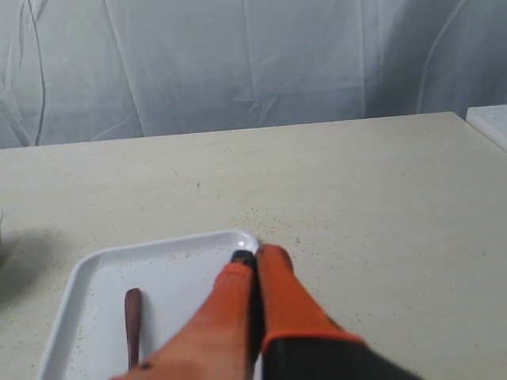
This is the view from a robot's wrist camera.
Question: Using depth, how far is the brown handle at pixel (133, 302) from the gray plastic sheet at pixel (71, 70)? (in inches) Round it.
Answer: about 22 in

